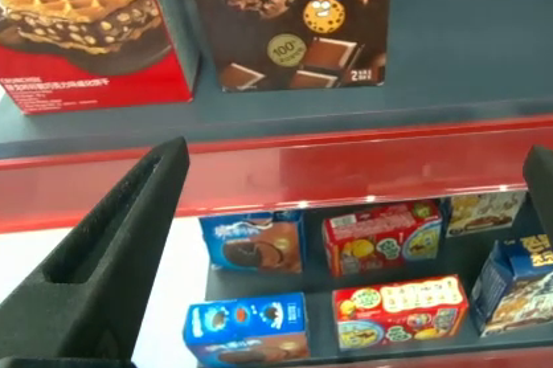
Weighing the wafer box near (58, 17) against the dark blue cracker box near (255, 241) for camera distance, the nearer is the wafer box.
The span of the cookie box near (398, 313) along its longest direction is 142 mm.
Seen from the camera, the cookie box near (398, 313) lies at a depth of 460 mm.
